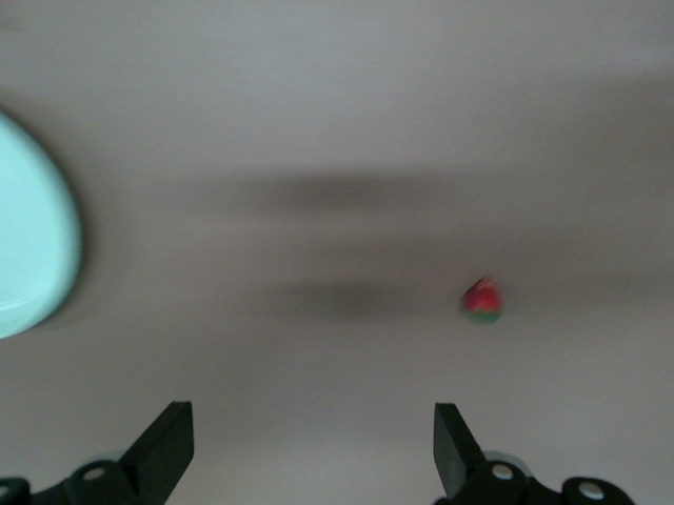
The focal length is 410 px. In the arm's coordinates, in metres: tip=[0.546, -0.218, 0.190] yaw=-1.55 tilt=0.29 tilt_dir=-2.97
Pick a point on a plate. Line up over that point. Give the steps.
Plate: pixel (40, 239)
Spot straight below the gripper: (316, 250)
Gap right in the image ≈ -0.216 m
Gap up in the image ≈ 0.020 m
Image right, in the arm's axes = (cos(yaw), sin(yaw)) = (cos(-1.55), sin(-1.55)) = (0.021, -1.000)
Image up, in the arm's axes = (-sin(yaw), cos(yaw)) = (1.000, 0.021)
Move = gap right × image right + gap up × image up = -0.216 × (0.021, -1.000) + 0.020 × (1.000, 0.021) = (0.015, 0.216) m
New position = tip + move = (0.546, -0.218) + (0.015, 0.216) = (0.561, -0.002) m
Length of the move = √(0.015² + 0.216²) = 0.217 m
Lined up to begin with (within 0.02 m)? 0.217 ≥ 0.02, so no
